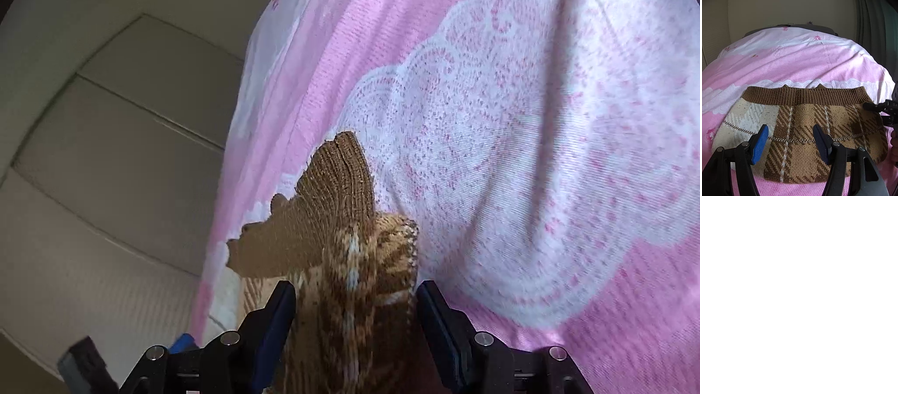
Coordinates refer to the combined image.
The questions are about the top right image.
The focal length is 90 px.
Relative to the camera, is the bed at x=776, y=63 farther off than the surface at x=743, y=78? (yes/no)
Yes
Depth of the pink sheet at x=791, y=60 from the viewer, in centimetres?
~35.0 cm
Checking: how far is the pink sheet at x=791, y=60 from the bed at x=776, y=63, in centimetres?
~6.2 cm
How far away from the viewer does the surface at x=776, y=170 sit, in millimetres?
~110 mm
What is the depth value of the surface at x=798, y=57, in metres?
~0.362 m
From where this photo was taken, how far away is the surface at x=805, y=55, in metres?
~0.369 m
